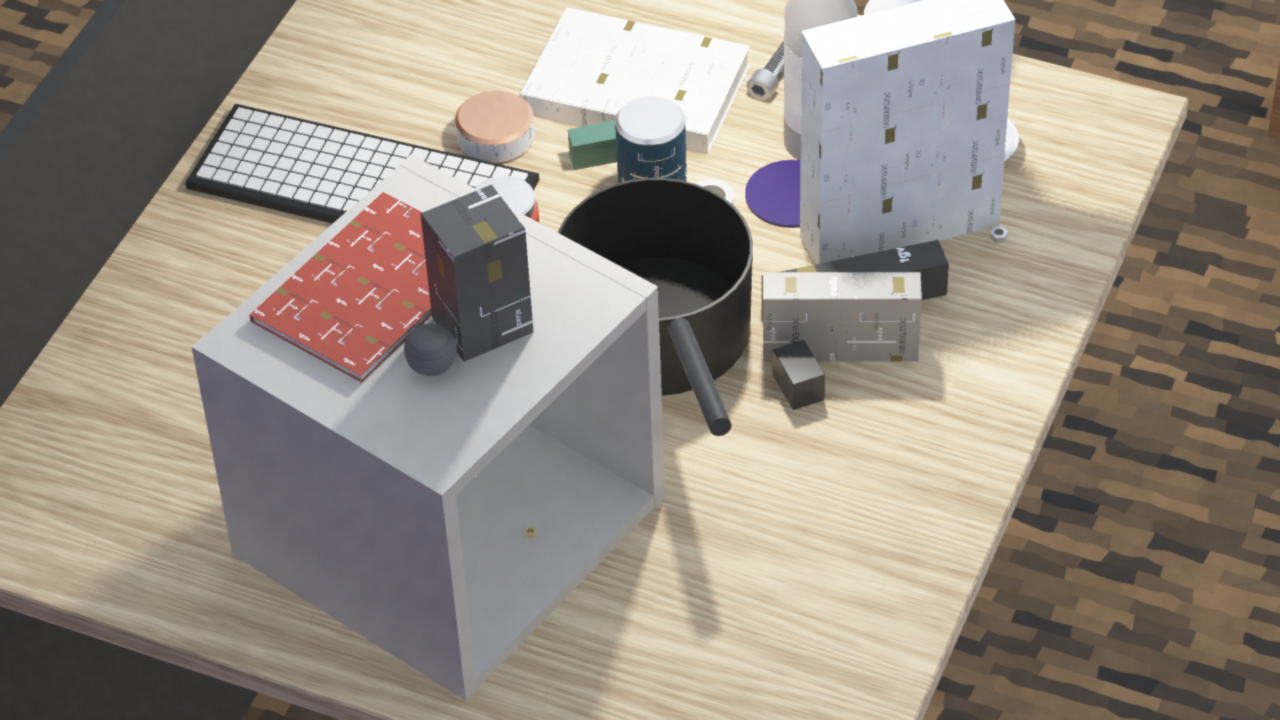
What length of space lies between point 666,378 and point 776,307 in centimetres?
13.1

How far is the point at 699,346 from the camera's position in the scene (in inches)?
125.30

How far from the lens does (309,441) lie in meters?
2.850

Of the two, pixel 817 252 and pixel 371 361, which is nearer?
pixel 371 361

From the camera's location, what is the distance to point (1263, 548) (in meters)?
4.231

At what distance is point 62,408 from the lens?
3.236 meters

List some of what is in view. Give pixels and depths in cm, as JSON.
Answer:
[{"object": "ball", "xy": [430, 349], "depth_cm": 281.5}]

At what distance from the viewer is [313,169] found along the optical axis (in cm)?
343.5

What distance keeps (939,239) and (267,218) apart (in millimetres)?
714

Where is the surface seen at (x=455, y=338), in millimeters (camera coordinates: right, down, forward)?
(-165, -19, 2853)

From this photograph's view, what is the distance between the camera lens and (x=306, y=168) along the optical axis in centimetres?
343.6

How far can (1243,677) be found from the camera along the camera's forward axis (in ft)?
13.421

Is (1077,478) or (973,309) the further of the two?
(1077,478)

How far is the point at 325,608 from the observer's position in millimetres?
3045

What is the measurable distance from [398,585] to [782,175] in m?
0.750

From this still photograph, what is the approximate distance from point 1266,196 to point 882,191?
5.082ft

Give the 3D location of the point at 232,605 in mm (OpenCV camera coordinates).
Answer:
(-390, 235, 3060)

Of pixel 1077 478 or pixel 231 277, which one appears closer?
pixel 231 277
